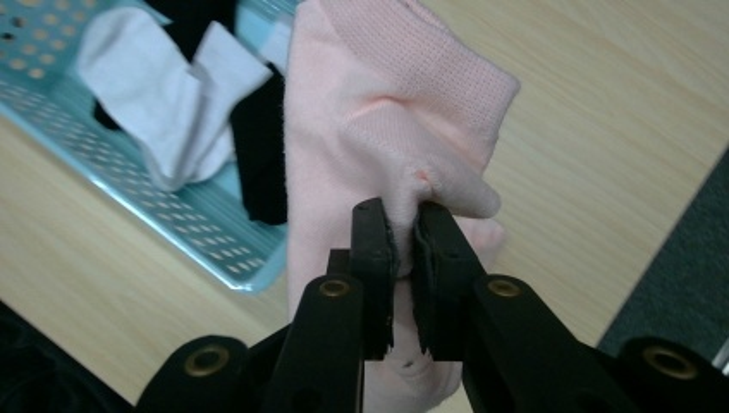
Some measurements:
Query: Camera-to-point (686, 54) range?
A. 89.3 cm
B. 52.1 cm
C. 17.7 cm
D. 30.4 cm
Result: D.
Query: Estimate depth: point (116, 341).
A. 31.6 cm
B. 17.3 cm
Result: A.
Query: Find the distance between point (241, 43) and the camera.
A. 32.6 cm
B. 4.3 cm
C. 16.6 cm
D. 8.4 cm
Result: A.
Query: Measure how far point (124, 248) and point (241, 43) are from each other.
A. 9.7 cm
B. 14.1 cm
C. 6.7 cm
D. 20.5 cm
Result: D.
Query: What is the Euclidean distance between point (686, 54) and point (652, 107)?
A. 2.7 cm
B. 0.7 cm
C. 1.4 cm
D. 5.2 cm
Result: D.
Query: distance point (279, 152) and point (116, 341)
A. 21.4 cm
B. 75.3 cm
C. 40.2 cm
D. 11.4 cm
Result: A.
